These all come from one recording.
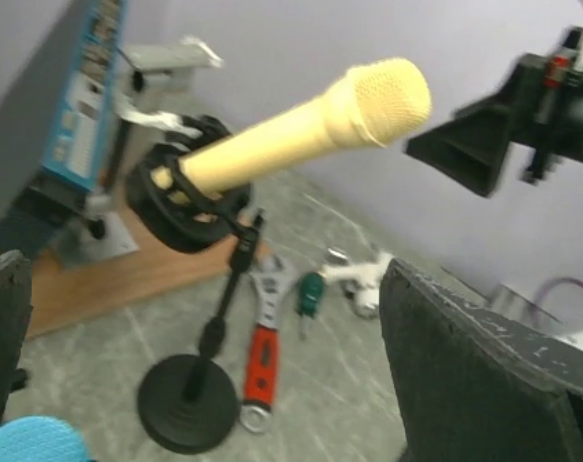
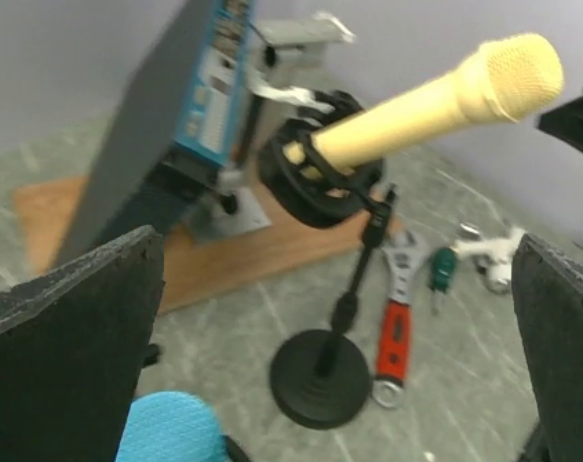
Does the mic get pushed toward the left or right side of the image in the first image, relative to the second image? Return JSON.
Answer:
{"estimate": "left"}
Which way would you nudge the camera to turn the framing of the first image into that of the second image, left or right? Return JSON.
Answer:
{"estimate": "left"}
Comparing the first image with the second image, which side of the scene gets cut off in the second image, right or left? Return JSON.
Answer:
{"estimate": "right"}
